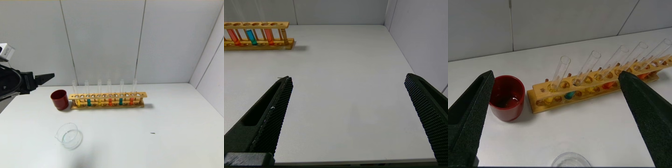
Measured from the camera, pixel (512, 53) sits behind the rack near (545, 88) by 14.5 centimetres.
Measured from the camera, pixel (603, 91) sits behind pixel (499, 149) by 12.1 centimetres.
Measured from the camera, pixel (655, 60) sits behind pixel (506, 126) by 8.7 centimetres.
